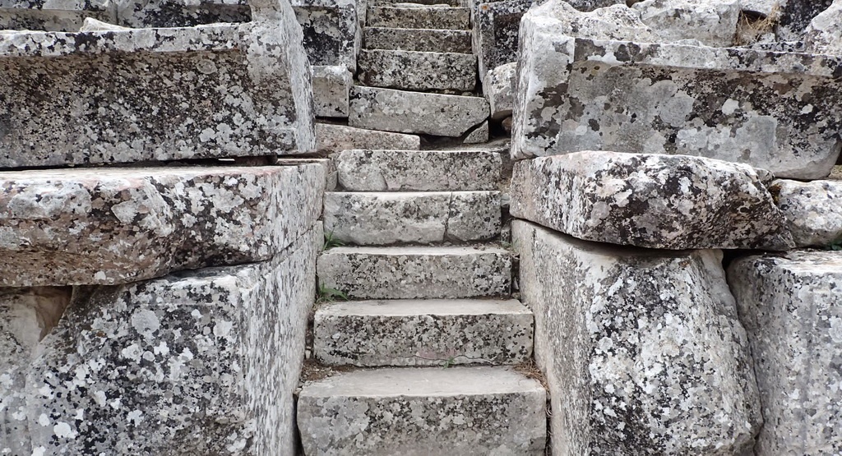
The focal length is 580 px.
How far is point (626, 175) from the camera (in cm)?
184.8
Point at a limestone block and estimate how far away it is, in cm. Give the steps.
Location: (651, 201)
Endpoints: (512, 186), (782, 214)
Apparent span = sqrt((782 - 512)^2 + (214 - 186)^2) = 271 px
Actual span: about 88.0 cm
Depth = focal length * actual span / apparent span = 580 * 88.0 / 271 = 188.3 cm
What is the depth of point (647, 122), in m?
2.65
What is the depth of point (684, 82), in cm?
255.4
